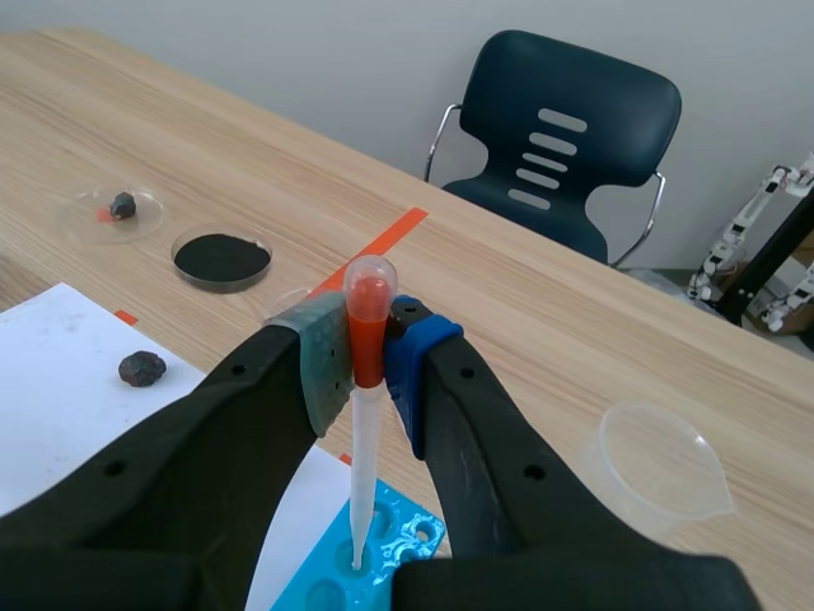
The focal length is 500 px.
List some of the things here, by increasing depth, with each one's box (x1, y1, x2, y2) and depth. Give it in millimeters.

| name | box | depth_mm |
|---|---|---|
| blue plastic well tray | [272, 480, 445, 611] | 248 |
| petri dish | [577, 401, 734, 537] | 317 |
| white paper sheet | [0, 284, 350, 611] | 335 |
| dark rock | [118, 351, 167, 387] | 347 |
| petri dish | [265, 288, 313, 323] | 447 |
| petri dish | [170, 224, 272, 294] | 462 |
| dark rock | [109, 192, 136, 220] | 465 |
| petri dish | [56, 185, 163, 246] | 466 |
| red tape strip | [309, 207, 429, 297] | 583 |
| dark green chair | [425, 31, 682, 266] | 1110 |

